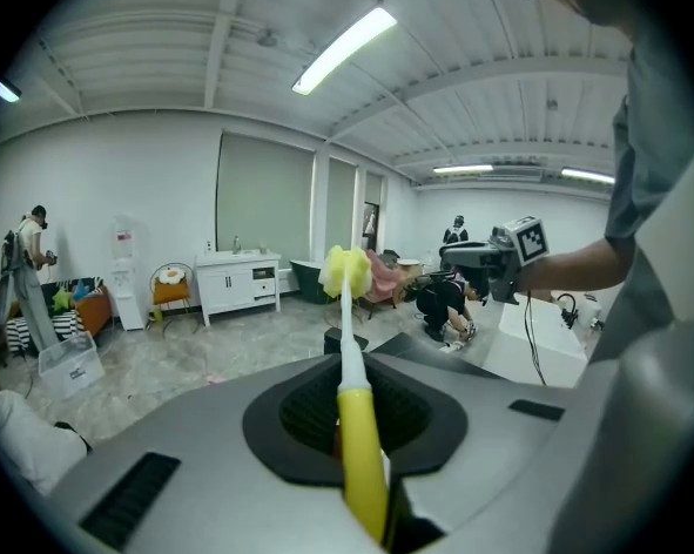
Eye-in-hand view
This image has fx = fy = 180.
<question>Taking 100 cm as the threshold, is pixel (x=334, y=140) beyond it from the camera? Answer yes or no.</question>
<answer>yes</answer>
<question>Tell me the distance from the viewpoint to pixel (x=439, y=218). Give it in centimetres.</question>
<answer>Somewhere near 435.9 cm.</answer>
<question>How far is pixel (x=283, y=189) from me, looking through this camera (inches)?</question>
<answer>About 101.3 in.</answer>
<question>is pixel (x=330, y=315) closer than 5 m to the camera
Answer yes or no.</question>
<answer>yes</answer>
